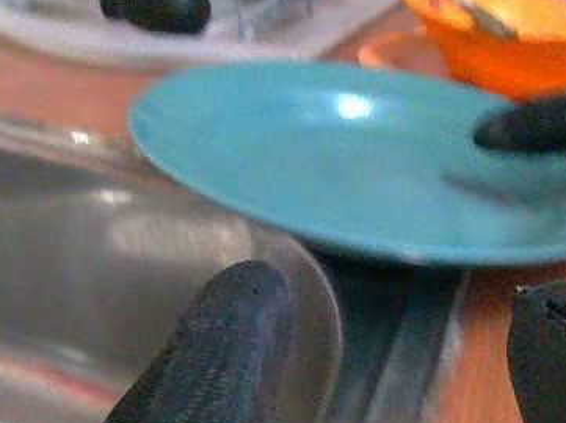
1. Estimate the camera's range to point (472, 321). I need it in cm.
about 23.9 centimeters
2. Depth estimate for the plate at (355, 159), please. I need it in cm.
about 33.7 centimeters
3. Estimate the real-world distance between point (413, 94) and the plate at (355, 159). I need it in cm.
about 8.0 centimeters
4. what depth is point (24, 28) at
I need it in cm.
about 49.5 centimeters
5. Point (112, 160) and point (91, 379): which of them is farther from the lens?
point (91, 379)
6. Depth of point (413, 94) from the viewer, in cm?
about 38.9 centimeters
7. In terms of distance to the camera, which is greater: point (535, 185) or point (33, 36)?
point (33, 36)
8. What's the length of the vector from point (24, 28) to point (112, 160), in cm?
about 21.4 centimeters
